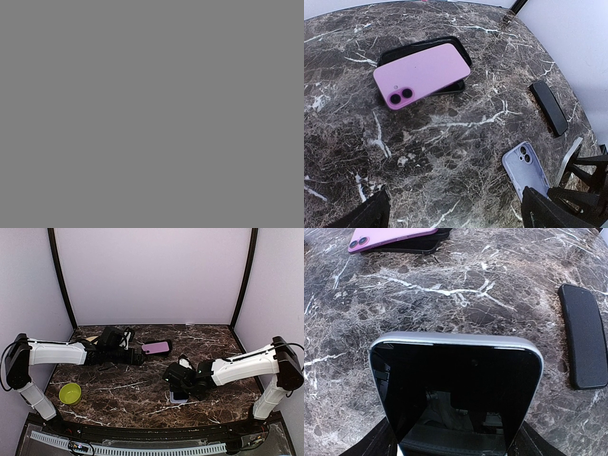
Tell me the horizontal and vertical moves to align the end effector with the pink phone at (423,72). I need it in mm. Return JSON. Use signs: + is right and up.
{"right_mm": -46, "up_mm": 49}
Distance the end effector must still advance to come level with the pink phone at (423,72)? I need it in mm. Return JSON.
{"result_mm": 174}
